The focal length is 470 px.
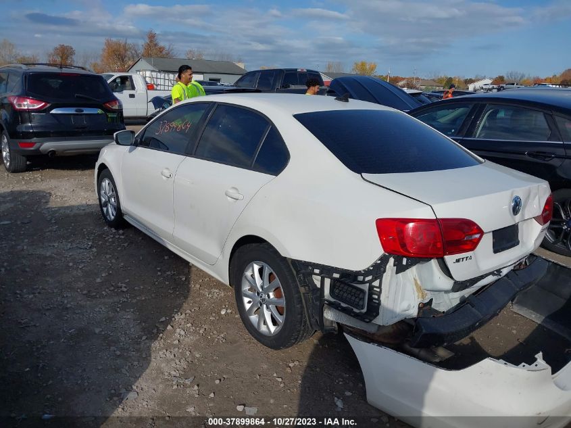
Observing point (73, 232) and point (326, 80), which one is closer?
point (73, 232)

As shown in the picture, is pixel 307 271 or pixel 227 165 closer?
pixel 307 271

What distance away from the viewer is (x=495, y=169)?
3.22 m

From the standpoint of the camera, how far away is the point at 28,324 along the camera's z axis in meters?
3.55

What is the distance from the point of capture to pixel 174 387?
293cm

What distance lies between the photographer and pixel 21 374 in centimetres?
298

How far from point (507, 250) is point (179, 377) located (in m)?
2.17

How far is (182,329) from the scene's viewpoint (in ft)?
11.7

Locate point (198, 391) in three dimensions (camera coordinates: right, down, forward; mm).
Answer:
(-536, 1093, 2896)

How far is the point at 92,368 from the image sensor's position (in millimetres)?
3070

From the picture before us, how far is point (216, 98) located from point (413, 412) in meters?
2.82

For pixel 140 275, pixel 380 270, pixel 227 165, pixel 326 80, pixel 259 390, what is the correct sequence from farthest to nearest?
1. pixel 326 80
2. pixel 140 275
3. pixel 227 165
4. pixel 259 390
5. pixel 380 270

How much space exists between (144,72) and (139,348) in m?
32.3

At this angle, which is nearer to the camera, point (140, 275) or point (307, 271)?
point (307, 271)

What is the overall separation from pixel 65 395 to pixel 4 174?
6829 mm

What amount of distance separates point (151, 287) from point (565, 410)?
321cm

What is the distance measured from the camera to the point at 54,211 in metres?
6.22

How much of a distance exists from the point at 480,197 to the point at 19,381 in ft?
9.71

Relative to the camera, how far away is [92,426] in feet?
8.47

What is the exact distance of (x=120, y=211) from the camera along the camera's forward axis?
522 centimetres

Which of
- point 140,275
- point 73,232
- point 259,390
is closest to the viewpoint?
point 259,390

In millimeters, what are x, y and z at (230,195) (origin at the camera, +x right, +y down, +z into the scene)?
(-384, -128, 3309)

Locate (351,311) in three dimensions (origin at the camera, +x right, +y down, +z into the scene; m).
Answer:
(0.37, 0.54, 2.63)
